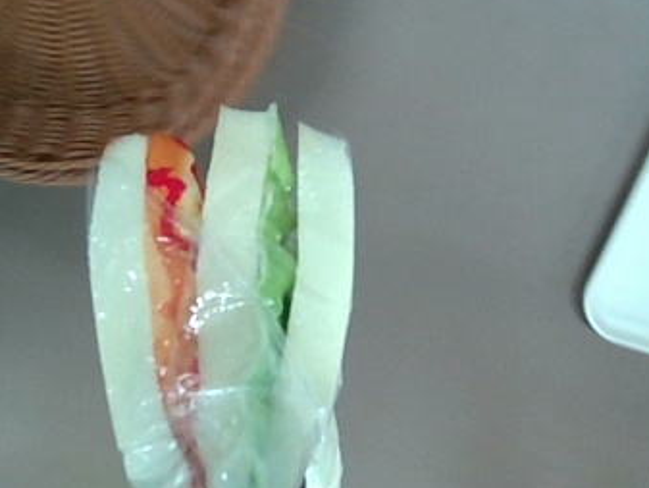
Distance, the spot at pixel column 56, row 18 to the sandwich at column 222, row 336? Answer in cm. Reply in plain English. The 3D distance between the spot at pixel column 56, row 18 and the sandwich at column 222, row 336 comes to 39.1 cm.
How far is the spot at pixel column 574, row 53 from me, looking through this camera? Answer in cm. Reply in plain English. The camera sees the spot at pixel column 574, row 53 at a depth of 44.4 cm.
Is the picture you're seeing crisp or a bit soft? A bit soft
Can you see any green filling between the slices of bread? Yes, there is
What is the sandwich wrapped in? Clear plastic wrap
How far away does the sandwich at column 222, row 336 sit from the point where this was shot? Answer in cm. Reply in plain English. The sandwich at column 222, row 336 sits 12.9 cm from the camera.
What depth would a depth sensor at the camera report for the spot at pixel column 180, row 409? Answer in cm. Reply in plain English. The depth at the spot at pixel column 180, row 409 is 12.4 cm.
